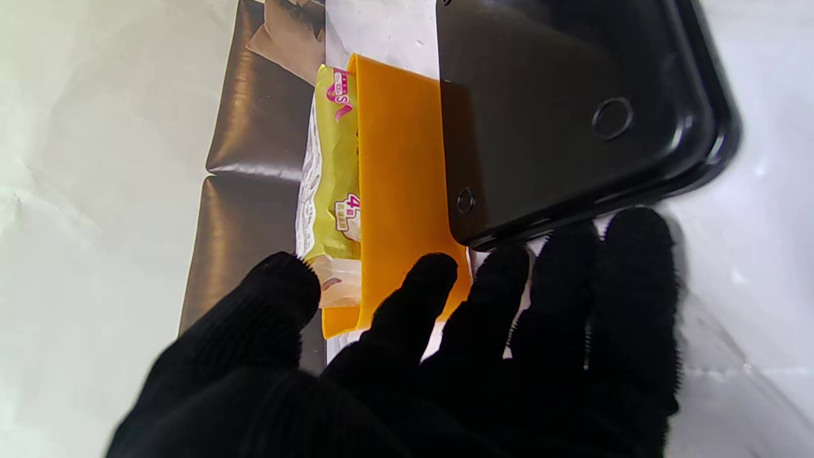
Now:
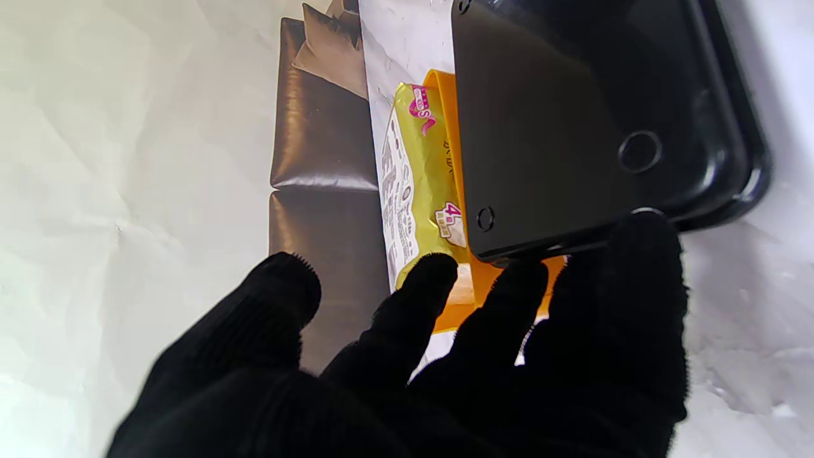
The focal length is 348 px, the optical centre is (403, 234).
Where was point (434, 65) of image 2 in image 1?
[379, 60]
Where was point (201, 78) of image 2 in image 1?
[139, 47]
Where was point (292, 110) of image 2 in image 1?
[240, 93]
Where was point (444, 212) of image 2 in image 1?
[345, 204]
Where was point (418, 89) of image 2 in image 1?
[339, 73]
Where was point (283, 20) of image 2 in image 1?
[241, 0]
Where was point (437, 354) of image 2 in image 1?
hidden
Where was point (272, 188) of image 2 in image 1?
[207, 173]
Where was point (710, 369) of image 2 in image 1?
hidden
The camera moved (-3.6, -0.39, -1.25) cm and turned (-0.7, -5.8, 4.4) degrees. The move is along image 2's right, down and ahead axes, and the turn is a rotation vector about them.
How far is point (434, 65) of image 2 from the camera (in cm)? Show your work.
In image 1: (379, 60)
Lens distortion: small
Corrected for the turn = (379, 60) rotated by (0.7, 5.8, -4.4) degrees = (401, 56)
Disparity in x = 401 − 434 = -33 px
Pixels from centre = 401 − 403 = -2 px
Depth = (focal length × move right − pixels from centre × move ahead) / disparity = (348 × (-3.6) − (-2) × (-1.25)) / (-33) = (-1252.8 − 2.5) / (-33) = -1255.3 / (-33) = 38.0 cm
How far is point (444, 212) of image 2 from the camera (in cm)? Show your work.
In image 1: (345, 204)
Lens distortion: small
Corrected for the turn = (345, 204) rotated by (0.7, 5.8, -4.4) degrees = (378, 203)
Disparity in x = 378 − 444 = -66 px
Pixels from centre = 378 − 403 = -25 px
Depth = (focal length × move right − pixels from centre × move ahead) / disparity = (348 × (-3.6) − (-25) × (-1.25)) / (-66) = (-1252.8 − 31.25) / (-66) = -1284.05 / (-66) = 19.5 cm
